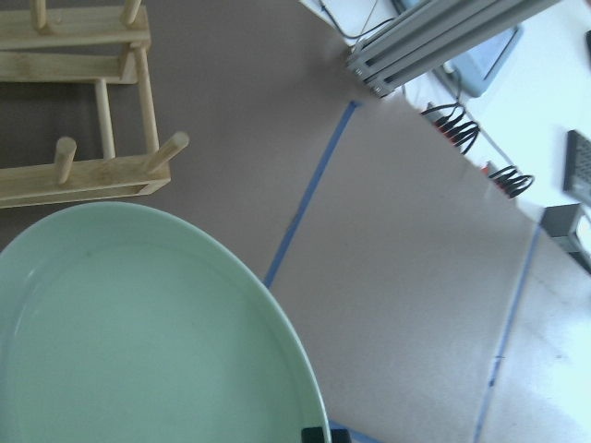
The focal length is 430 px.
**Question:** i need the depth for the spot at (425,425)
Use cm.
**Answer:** approx. 53.4 cm

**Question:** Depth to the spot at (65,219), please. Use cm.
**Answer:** approx. 18.9 cm

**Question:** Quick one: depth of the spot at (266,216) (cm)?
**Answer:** approx. 46.5 cm

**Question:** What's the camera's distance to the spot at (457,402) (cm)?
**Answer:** approx. 56.5 cm

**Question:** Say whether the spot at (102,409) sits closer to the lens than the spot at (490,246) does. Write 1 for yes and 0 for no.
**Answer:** 1

